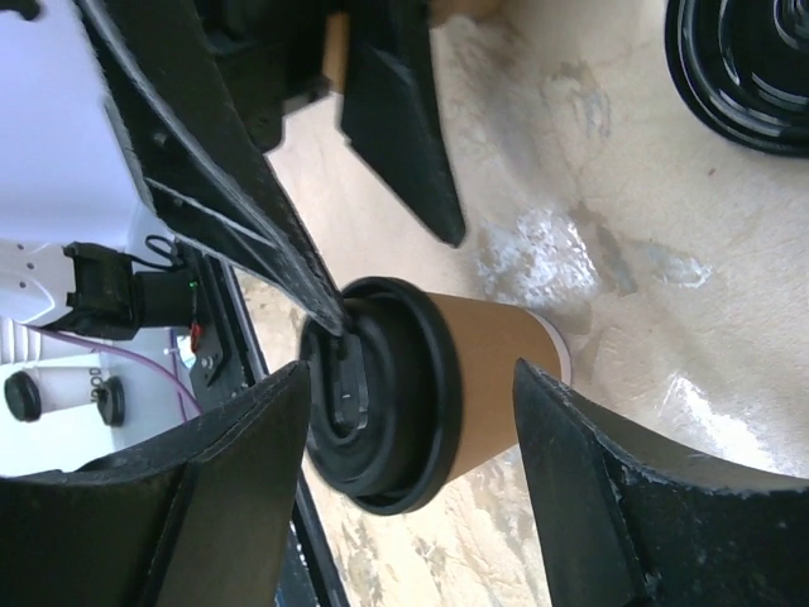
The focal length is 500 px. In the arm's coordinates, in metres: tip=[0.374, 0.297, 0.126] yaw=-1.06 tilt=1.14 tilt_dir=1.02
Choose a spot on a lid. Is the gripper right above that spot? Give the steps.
Lid: at (386, 380)
Going straight down, the gripper lands at: (446, 368)
Error right in the picture ~ -0.012 m
Error up in the picture ~ -0.005 m
Picture right, in the arm's axes = (cos(yaw), sin(yaw)) = (cos(-1.06), sin(-1.06)) = (0.489, -0.872)
Picture up, in the arm's axes = (-sin(yaw), cos(yaw)) = (0.872, 0.489)
Move = error right * picture right + error up * picture up = -0.012 * (0.489, -0.872) + (-0.005) * (0.872, 0.489) = (-0.010, 0.008) m
New position = tip + move = (0.374, 0.297) + (-0.010, 0.008) = (0.364, 0.305) m
Distance to move = sqrt((-0.010)**2 + 0.008**2) = 0.013 m
Lined up (within 0.02 m)? 0.013 < 0.02, so yes
